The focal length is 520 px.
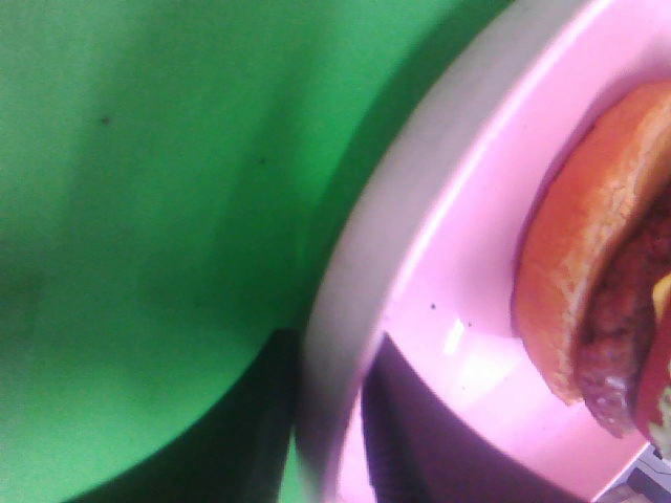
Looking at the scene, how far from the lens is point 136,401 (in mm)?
110

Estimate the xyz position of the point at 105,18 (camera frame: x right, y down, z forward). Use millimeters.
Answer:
(-34, -31, 77)

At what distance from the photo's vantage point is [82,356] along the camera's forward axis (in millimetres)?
99

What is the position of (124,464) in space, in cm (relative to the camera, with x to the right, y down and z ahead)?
(-4.7, 5.1, 11.6)

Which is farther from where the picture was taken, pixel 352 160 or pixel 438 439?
pixel 352 160

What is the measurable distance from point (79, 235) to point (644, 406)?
0.128 metres

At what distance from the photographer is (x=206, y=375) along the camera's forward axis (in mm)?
117

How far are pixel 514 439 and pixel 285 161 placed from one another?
0.143 m

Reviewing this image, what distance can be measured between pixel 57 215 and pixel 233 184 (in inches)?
1.19

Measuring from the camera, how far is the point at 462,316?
0.506 feet

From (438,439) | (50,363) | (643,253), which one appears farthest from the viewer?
(643,253)

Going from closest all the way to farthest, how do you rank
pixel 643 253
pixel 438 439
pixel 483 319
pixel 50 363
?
pixel 438 439, pixel 50 363, pixel 643 253, pixel 483 319

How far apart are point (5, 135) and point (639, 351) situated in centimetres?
13.7

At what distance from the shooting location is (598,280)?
0.135m

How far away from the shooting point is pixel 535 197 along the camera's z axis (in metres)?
0.148

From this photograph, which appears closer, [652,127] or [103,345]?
[103,345]

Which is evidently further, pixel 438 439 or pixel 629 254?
pixel 629 254

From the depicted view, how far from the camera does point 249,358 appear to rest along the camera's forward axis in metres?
0.122

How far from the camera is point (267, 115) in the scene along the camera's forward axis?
98mm

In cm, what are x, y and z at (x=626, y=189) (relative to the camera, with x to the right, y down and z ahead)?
(7.2, -1.1, 13.1)

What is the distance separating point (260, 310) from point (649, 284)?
0.090m

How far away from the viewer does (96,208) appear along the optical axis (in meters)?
0.088

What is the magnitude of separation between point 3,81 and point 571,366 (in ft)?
0.474
